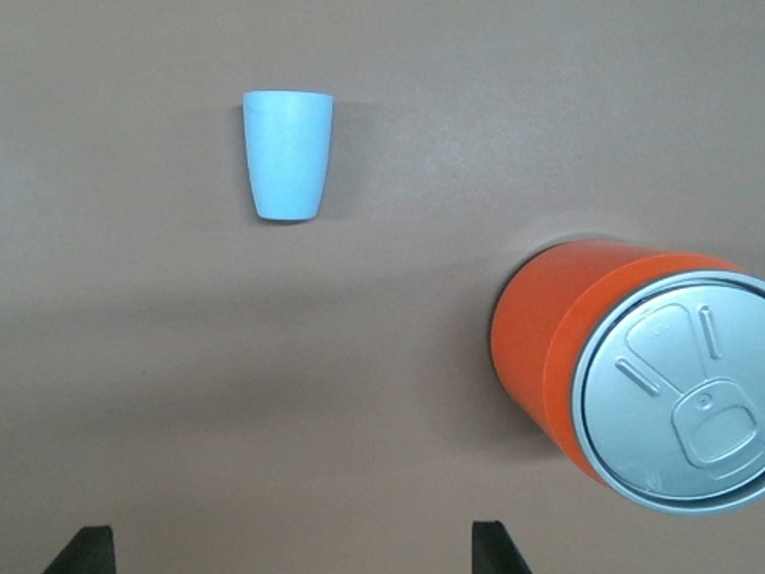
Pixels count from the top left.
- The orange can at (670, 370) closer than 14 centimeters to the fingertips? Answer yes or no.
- no
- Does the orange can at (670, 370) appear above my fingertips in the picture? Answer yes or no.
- yes
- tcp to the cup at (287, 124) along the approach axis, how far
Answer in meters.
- 0.363 meters
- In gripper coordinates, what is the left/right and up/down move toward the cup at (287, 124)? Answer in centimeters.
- left: 2.5 centimeters; up: 17.4 centimeters
